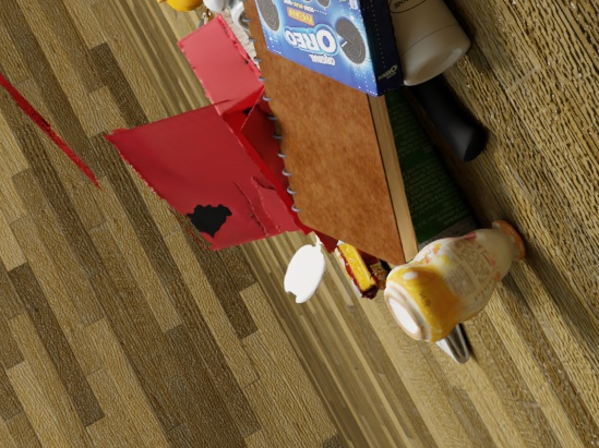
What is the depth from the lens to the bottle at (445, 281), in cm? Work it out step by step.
Edge pixels: (396, 321), (518, 233)
Real span across the view ≈ 11.3 cm
Span in the image = √((518 − 396)² + (321 − 233)²) = 150 px
Focal length ≈ 1000 px
Depth = focal length × real span / span in the image = 1000 × 11.3 / 150 = 75.3 cm
